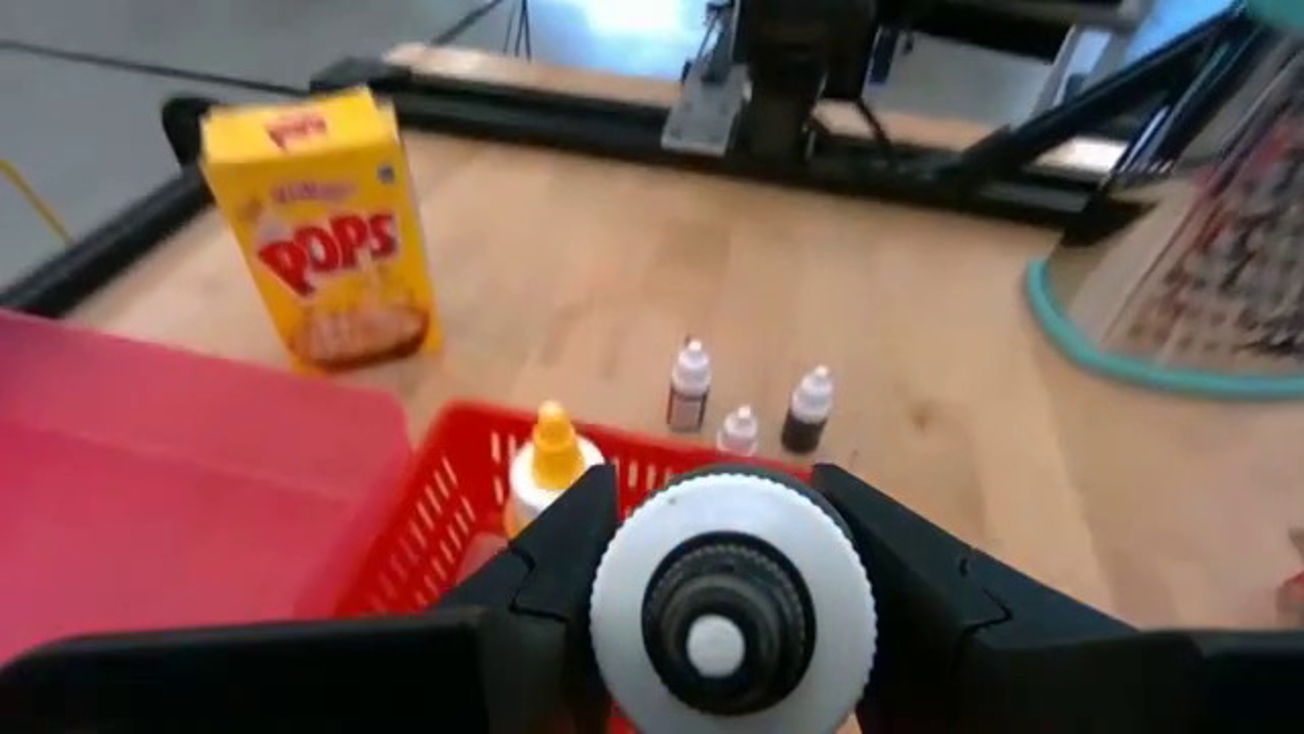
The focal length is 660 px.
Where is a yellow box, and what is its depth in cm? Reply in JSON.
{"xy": [306, 166], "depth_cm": 26.0}
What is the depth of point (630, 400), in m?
0.336
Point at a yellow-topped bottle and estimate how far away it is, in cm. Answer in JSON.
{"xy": [559, 455], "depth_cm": 17.4}
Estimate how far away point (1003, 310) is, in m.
0.408
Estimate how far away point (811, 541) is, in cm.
6.5
